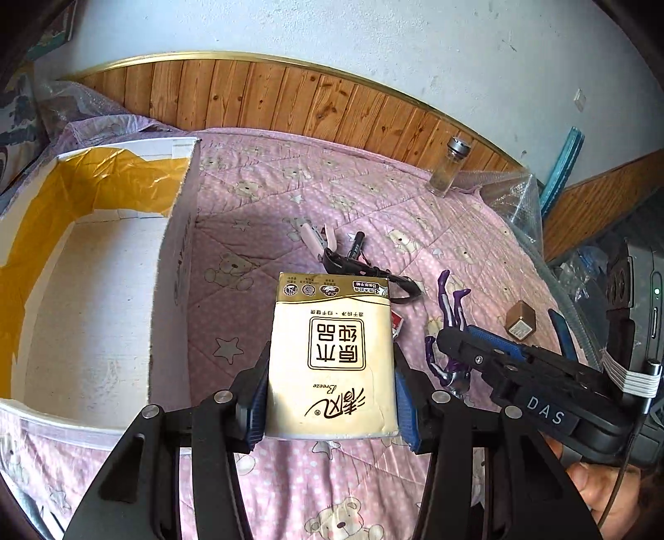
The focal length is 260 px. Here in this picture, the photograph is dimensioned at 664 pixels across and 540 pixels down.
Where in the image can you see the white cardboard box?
(179, 233)

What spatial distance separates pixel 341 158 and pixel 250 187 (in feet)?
1.03

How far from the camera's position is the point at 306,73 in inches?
18.82

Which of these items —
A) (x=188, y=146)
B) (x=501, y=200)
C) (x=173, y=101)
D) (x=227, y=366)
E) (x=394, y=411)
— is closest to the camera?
(x=394, y=411)

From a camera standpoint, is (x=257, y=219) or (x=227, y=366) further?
(x=257, y=219)

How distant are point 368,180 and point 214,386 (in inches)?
21.21

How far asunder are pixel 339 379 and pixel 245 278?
21.8cm

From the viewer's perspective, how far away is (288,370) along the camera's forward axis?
9.2 cm

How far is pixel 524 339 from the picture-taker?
35.3cm

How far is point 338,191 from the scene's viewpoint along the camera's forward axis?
0.48m

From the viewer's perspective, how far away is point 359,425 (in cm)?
8.4

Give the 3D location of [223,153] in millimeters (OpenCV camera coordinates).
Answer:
(-233, -275, 465)

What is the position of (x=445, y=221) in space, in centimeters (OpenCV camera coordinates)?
(27.3, -14.6, 56.2)

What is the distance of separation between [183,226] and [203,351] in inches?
4.54

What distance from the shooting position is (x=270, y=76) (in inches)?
18.45

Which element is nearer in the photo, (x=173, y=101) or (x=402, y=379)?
(x=402, y=379)

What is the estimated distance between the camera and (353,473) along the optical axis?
17.5 cm

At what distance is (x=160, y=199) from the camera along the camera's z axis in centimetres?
27.7
